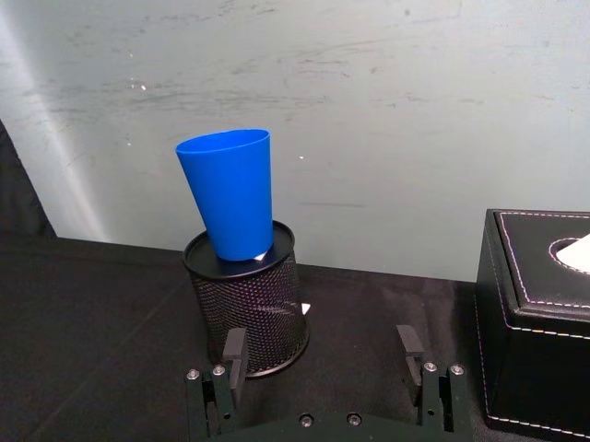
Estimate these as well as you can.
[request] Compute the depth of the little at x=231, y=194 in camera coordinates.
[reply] ~22.7 cm
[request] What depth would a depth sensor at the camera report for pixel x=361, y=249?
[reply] ~69.9 cm
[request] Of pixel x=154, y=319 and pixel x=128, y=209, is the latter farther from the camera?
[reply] yes
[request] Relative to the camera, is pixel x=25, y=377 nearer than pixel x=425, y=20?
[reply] yes
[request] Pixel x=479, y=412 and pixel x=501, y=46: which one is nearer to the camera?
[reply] pixel x=479, y=412
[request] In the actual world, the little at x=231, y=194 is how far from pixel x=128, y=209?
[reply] ~77.2 cm
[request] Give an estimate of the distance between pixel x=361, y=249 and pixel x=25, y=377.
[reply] ~53.7 cm
